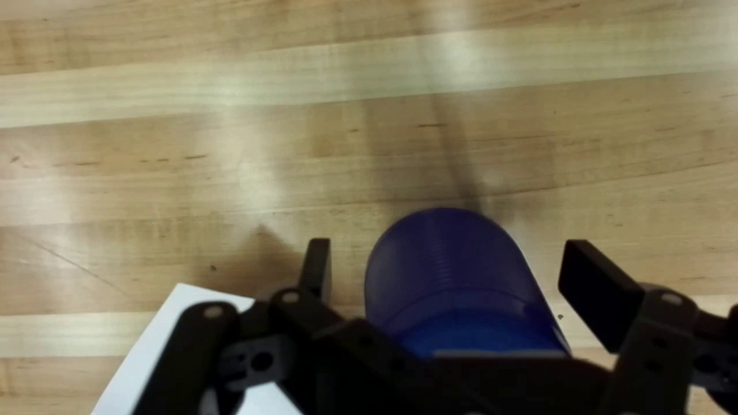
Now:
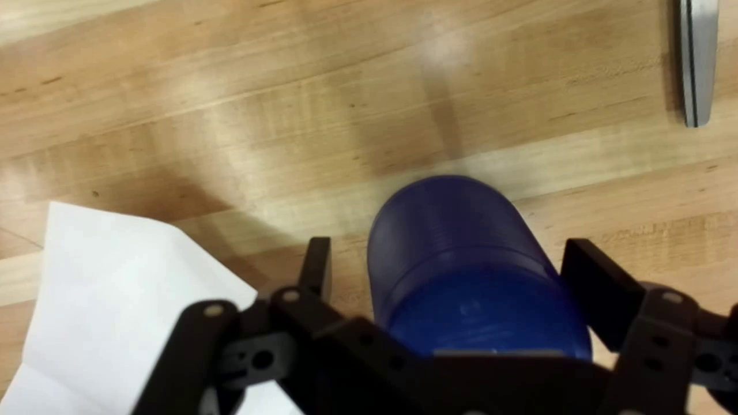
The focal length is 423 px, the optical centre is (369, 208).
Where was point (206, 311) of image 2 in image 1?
on the gripper
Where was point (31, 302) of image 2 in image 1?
[118, 358]
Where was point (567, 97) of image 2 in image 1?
[703, 260]
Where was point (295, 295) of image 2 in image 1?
on the gripper
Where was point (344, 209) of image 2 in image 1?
hidden
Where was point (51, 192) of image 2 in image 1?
[169, 258]
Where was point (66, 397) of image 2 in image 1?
out of view
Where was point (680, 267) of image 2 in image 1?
out of view
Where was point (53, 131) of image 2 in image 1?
[186, 203]
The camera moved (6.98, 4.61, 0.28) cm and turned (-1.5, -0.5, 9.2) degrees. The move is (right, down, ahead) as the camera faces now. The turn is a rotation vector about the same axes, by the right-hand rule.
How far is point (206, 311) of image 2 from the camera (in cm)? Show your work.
In image 1: it moves with the camera, so can't triangulate
Depth ~ 10.3 cm
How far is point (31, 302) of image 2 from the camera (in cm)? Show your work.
In image 1: (118, 358)
Lens distortion: small
With the camera's turn undone = (118, 358) rotated by (1.5, 0.5, -9.2) degrees = (151, 382)
Parallax in x = 151 - 31 = 120 px
Pixels from centre = 151 - 369 = -218 px
Depth = (focal length * move right - pixels from centre * move ahead) / parallax = (423 * 6.98 - (-218) * 0.28) / 120 = (2952.54 - (-61.04)) / 120 = 3013.58 / 120 = 25.1 cm
